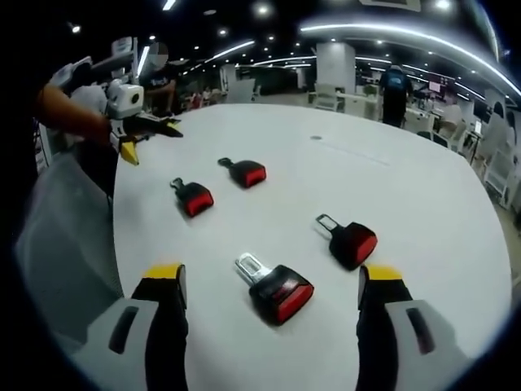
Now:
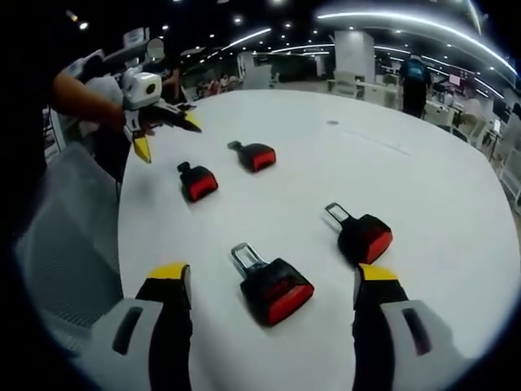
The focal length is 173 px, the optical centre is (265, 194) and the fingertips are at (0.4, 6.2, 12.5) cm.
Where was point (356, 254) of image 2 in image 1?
[346, 258]
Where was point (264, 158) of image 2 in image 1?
[256, 175]
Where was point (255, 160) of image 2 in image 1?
[247, 176]
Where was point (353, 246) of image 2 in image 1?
[343, 251]
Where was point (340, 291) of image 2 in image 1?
[337, 291]
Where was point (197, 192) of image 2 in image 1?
[194, 208]
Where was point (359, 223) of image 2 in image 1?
[347, 230]
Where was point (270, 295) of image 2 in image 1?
[277, 297]
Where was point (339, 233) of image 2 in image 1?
[330, 240]
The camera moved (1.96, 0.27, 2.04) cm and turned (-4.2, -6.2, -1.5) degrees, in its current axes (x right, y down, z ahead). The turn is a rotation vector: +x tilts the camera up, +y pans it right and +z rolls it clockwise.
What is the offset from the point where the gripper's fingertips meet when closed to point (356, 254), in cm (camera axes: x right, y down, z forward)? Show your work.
Same point in image 1: (346, 258)
Lens distortion: too large to triangulate
Depth by eye ≈ 14.7 cm
Right of the camera ≈ 8.9 cm
Down from the camera ≈ 6.0 cm
From the fingertips = (right, down, depth) - fingertips = (8.9, 6.0, 14.7) - (0.4, 6.2, 12.5) = (8.5, -0.2, 2.2) cm
Between the fingers? no
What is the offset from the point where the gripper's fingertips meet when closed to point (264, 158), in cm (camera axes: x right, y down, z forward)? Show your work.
Same point in image 1: (256, 175)
Lens distortion: small
Without the rotation = (256, 175) rotated by (4.2, 6.2, 1.5) degrees = (275, 162)
Shift in x = 275 - 264 = 11 px
Pixels from centre = 275 - 265 = 10 px
Depth = (focal length × move right - pixels from centre × move ahead) / shift = (173 × 1.96 - 10 × 2.04) / 11 = (339.08 - 20.4) / 11 = 318.68 / 11 = 29.0 cm
Right of the camera = (x - centre x) × depth / focal length = (264 - 265) × 29.0 / 173 = -0.2 cm
Down from the camera = (y - centre y) × depth / focal length = (158 - 194) × 29.0 / 173 = -6.0 cm
From the fingertips = (right, down, depth) - fingertips = (-0.2, -6.0, 29.0) - (0.4, 6.2, 12.5) = (-0.6, -12.2, 16.5) cm
Between the fingers? no
